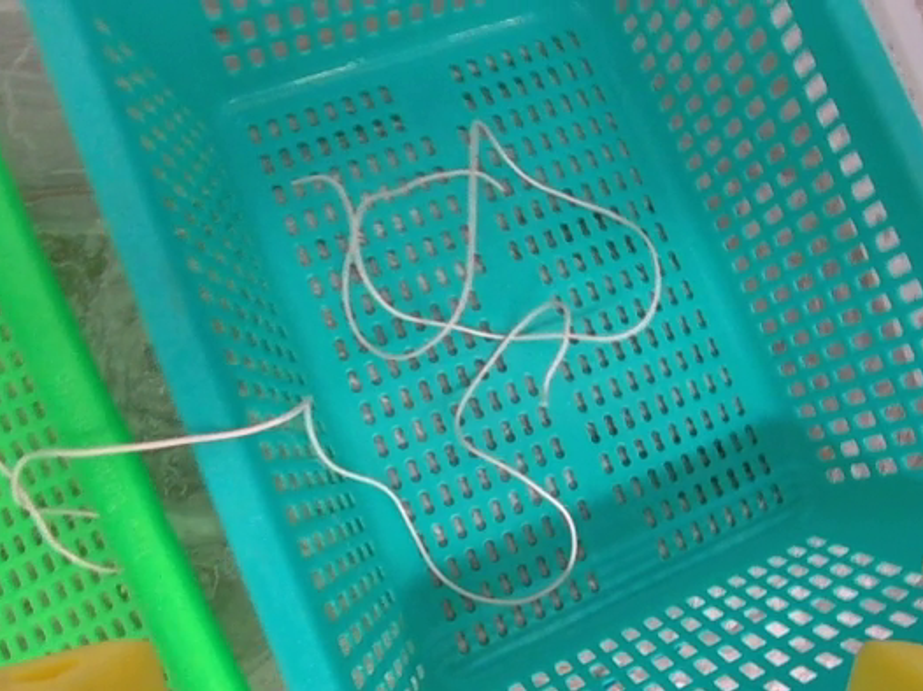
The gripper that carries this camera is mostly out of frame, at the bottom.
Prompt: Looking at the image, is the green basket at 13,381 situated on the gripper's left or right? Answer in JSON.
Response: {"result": "left"}

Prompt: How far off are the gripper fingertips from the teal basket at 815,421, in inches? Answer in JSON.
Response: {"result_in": 10.4}

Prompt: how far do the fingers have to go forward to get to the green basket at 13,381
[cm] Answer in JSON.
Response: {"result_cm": 18.4}

